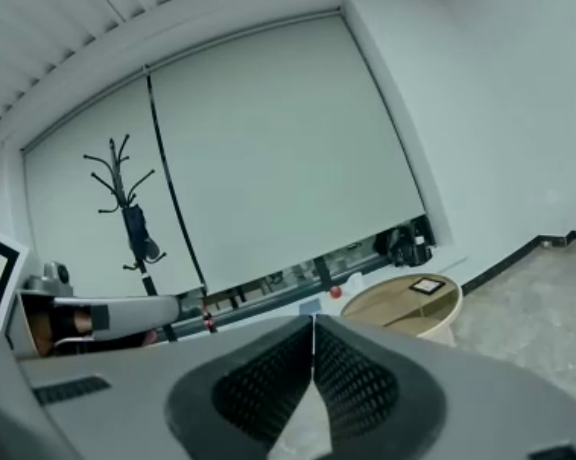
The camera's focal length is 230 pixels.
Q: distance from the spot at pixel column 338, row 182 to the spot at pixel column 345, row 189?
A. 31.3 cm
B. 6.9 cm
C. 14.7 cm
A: B
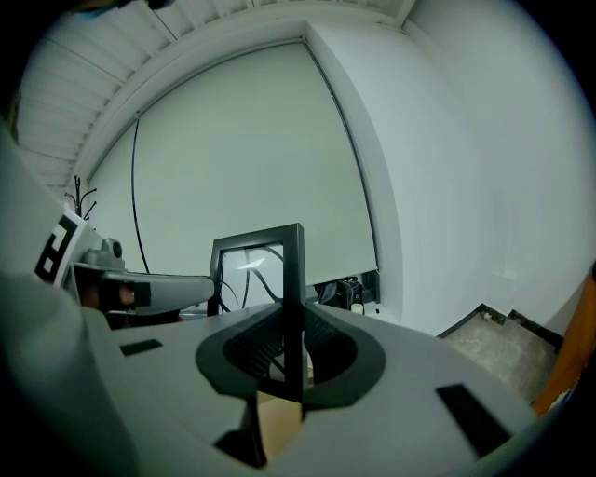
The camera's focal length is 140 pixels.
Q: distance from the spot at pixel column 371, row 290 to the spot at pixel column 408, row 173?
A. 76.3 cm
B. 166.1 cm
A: A
